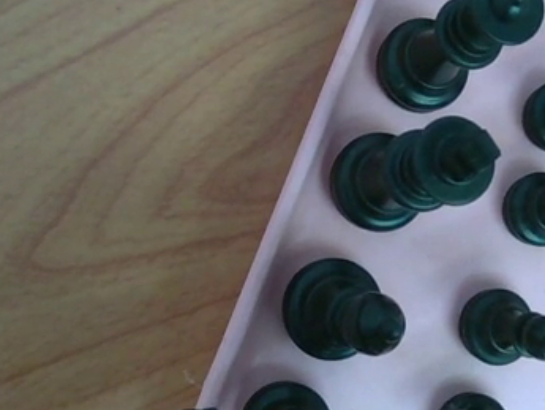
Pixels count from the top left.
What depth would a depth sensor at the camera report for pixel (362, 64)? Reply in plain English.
12.5 centimeters or so.
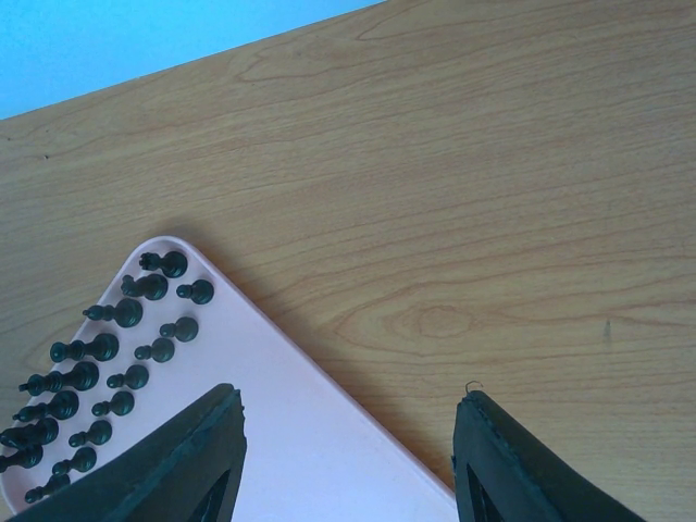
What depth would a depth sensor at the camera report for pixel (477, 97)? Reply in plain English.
23.1 centimeters or so.
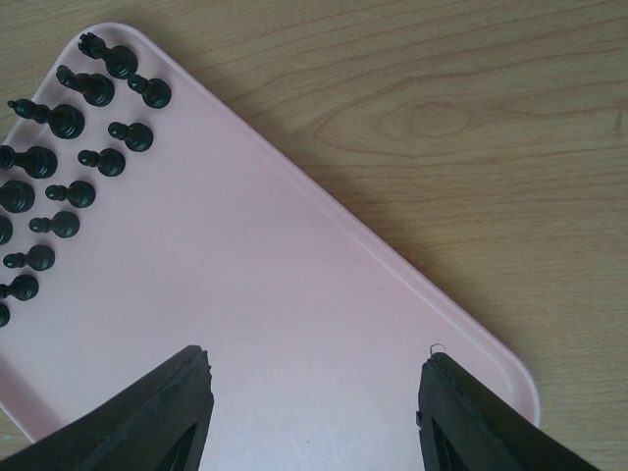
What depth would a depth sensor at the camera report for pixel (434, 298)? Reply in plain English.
18.3 centimeters or so.
